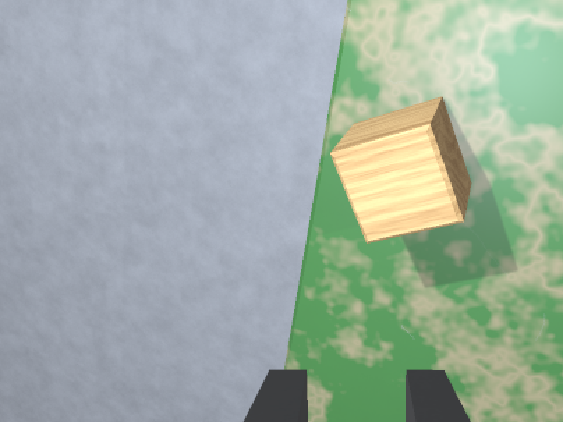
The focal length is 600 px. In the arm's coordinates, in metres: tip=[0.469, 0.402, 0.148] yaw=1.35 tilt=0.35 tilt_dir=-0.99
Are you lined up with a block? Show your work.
Block: pixel (404, 172)
Going straight down, the gripper lands at: (429, 192)
Offset right in the image ~ -0.008 m
Offset up in the image ~ 0.006 m
Image right, in the arm's axes = (cos(yaw), sin(yaw)) = (cos(1.35), sin(1.35)) = (0.219, 0.976)
Image up, in the arm's axes = (-sin(yaw), cos(yaw)) = (-0.976, 0.219)
Move = offset right * image right + offset up * image up = -0.008 * (0.219, 0.976) + 0.006 * (-0.976, 0.219) = (-0.008, -0.006) m
Target = tip + move = (0.469, 0.402) + (-0.008, -0.006) = (0.461, 0.396) m
Length of the move = sqrt((-0.008)**2 + (-0.006)**2) = 0.010 m
Lined up (within 0.02 m)? 0.010 < 0.02, so yes
